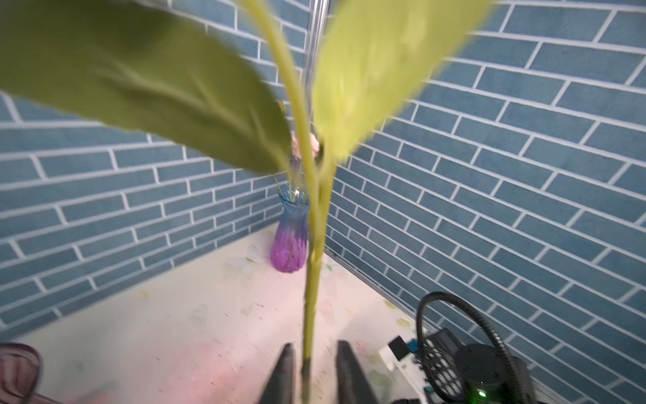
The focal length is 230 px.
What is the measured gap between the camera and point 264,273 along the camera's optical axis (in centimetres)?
64.1

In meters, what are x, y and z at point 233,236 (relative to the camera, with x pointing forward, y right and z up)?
(0.738, -0.264, -0.049)

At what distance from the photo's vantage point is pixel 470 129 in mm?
472

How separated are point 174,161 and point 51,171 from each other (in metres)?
0.18

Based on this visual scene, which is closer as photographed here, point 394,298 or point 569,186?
point 569,186

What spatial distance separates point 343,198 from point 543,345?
0.58 meters

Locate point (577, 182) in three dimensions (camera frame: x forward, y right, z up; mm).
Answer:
(399, 465, 63)

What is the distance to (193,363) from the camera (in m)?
0.43

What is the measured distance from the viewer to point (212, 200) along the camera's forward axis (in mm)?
613

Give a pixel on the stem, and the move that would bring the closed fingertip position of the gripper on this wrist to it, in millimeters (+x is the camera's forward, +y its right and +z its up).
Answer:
(310,315), offset (44, -2, -3)

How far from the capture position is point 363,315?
595 mm

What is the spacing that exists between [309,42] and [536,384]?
984mm

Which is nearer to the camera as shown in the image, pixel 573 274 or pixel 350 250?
pixel 573 274

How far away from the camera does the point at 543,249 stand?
0.46 meters

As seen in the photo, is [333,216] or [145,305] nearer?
[145,305]

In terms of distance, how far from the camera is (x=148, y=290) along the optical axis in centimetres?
53.2

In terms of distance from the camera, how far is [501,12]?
396 millimetres

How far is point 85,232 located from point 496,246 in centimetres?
84.5
